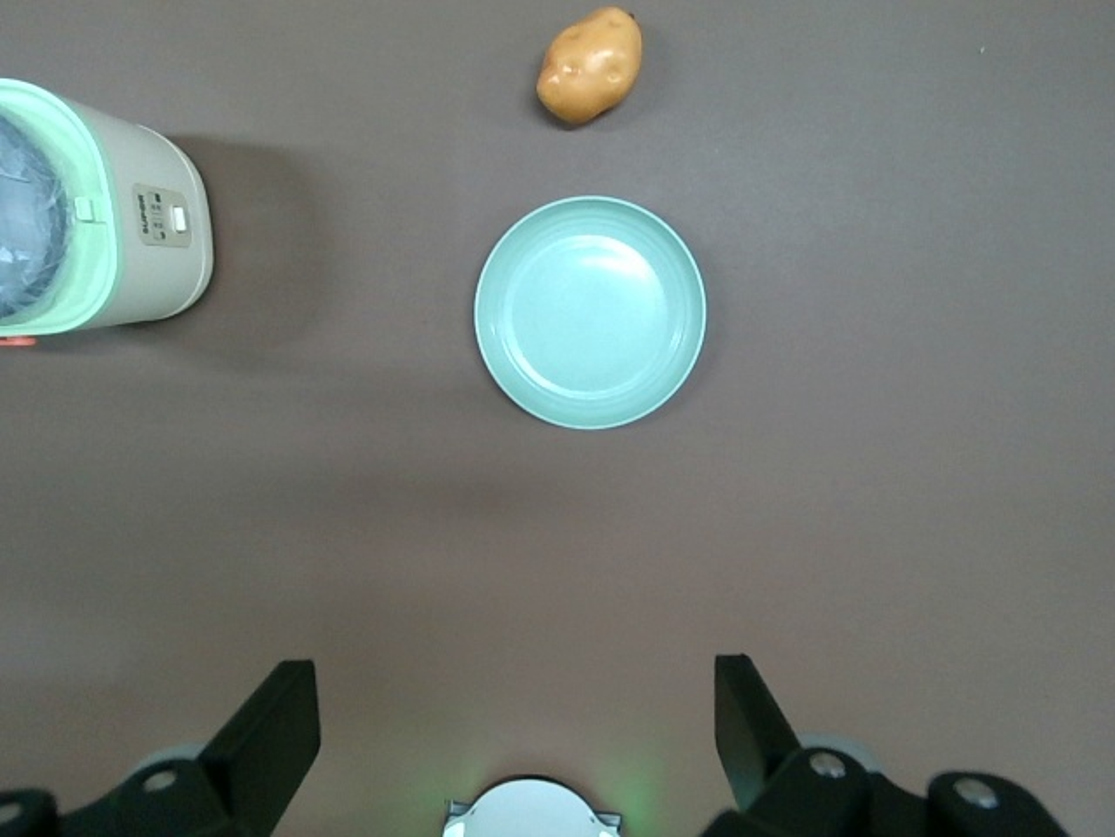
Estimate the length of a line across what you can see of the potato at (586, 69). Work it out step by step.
Physical size ~ 8.7 cm
Edges: (541, 98), (639, 35)
Size in the image = sqrt((639 - 541)**2 + (98 - 35)**2) = 117 px
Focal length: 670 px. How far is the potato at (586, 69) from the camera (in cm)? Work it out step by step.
Depth = focal length * physical size / size in the image = 670 * 8.7 / 117 = 49.8 cm
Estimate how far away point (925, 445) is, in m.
0.61
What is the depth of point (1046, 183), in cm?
56.2
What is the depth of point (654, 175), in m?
0.57
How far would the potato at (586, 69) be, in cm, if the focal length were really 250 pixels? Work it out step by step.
Depth = focal length * physical size / size in the image = 250 * 8.7 / 117 = 18.6 cm
